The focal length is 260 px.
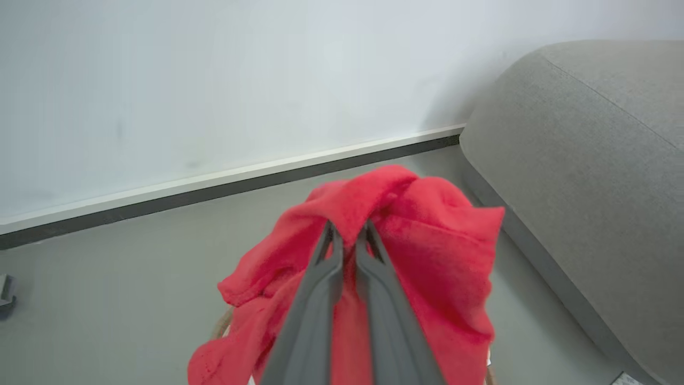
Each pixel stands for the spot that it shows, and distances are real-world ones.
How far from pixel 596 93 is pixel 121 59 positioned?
0.657 metres

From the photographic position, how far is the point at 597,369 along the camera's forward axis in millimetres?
434

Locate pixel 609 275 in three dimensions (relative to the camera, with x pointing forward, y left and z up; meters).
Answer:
(0.363, -0.389, -0.106)

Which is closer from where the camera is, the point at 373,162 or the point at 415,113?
the point at 415,113

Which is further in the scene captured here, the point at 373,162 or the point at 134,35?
the point at 373,162

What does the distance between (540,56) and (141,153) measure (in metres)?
0.699

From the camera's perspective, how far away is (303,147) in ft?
1.869

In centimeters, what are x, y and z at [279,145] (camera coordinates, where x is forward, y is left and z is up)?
(54.0, 13.2, 11.9)

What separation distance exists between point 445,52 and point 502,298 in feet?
1.637

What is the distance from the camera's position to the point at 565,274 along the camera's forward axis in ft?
1.419

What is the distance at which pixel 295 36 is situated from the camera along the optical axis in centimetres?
39.2

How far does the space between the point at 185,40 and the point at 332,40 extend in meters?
0.214

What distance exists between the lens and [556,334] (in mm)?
467

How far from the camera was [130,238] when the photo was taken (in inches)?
19.63

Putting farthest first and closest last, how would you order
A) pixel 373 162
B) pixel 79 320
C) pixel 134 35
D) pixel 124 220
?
pixel 373 162
pixel 124 220
pixel 79 320
pixel 134 35

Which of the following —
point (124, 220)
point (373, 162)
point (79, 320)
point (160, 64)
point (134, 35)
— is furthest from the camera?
point (373, 162)

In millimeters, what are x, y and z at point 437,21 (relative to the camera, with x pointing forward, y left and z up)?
(457, -169, 324)

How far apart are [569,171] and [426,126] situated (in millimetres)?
348

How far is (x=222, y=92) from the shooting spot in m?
0.414

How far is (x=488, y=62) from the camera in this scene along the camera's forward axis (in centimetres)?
57.9

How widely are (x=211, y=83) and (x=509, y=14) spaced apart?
0.574 metres

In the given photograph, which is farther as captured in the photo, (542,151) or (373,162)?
(373,162)

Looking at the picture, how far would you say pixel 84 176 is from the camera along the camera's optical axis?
428 millimetres
